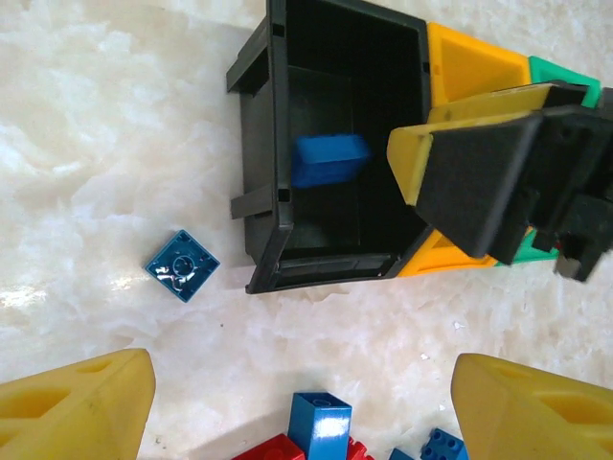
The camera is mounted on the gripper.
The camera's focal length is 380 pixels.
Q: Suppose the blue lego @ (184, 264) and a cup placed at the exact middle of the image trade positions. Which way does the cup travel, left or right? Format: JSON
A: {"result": "left"}
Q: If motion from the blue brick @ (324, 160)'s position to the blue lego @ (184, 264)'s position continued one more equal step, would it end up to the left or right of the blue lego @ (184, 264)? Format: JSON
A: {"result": "left"}
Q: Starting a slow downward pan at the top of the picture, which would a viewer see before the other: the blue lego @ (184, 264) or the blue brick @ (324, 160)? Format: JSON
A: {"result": "the blue brick"}
